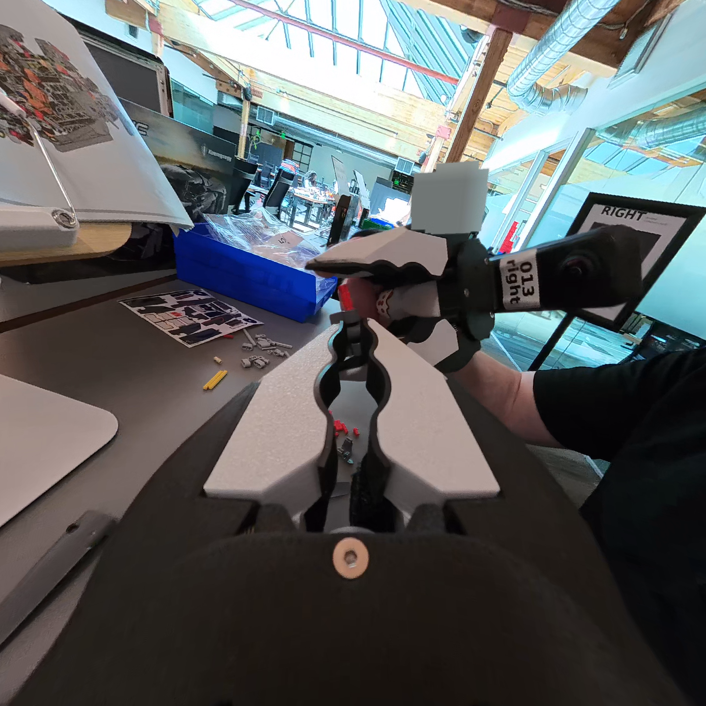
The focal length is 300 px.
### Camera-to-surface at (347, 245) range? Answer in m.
Approx. 0.145 m.

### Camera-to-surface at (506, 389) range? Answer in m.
Approx. 0.391 m.

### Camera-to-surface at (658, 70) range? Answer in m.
Approx. 2.501 m.

